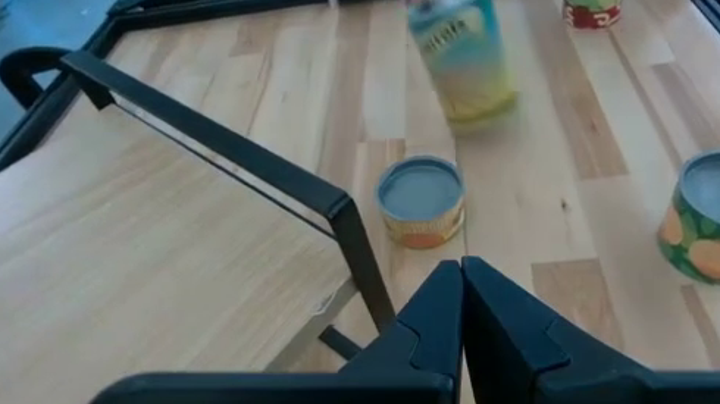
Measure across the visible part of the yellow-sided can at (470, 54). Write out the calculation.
True span ~ 6.1 cm
Opposite edges: (429, 72), (502, 42)
Span in the image = sqrt((502 - 429)**2 + (72 - 42)**2) = 79 px
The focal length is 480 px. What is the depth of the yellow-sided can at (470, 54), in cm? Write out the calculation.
Depth = focal length * true span / span in the image = 480 * 6.1 / 79 = 37.1 cm
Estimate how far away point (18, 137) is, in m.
0.501
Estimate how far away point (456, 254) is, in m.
0.342
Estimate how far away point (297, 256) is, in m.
0.176
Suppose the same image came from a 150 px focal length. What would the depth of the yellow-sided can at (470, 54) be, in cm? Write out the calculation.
Depth = focal length * true span / span in the image = 150 * 6.1 / 79 = 11.6 cm
